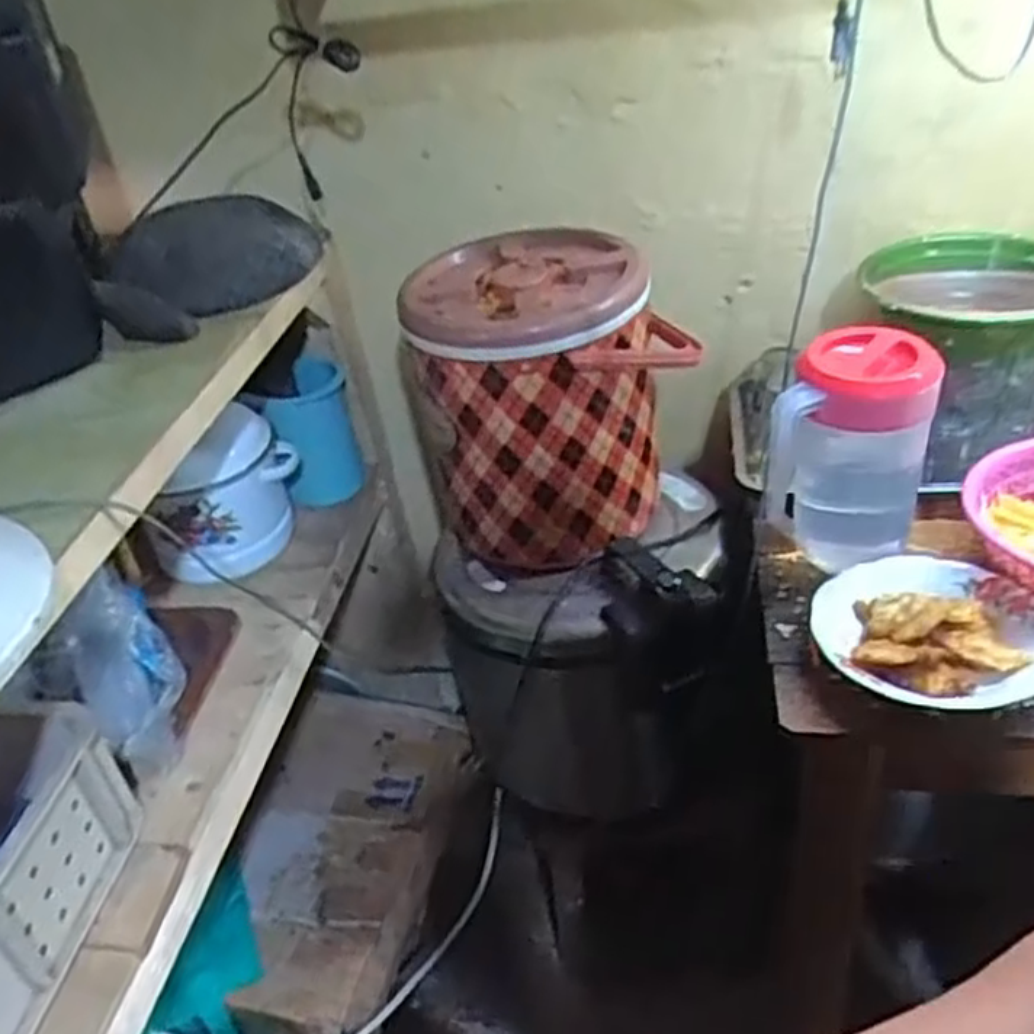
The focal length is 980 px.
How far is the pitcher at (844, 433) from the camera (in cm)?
97.4
